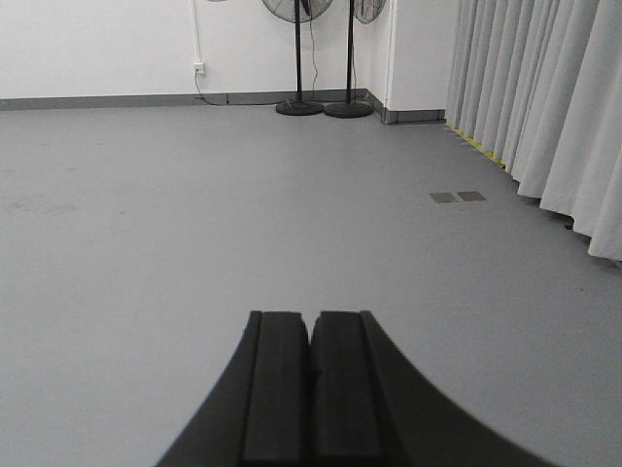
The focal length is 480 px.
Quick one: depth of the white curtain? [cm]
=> 222.4 centimeters
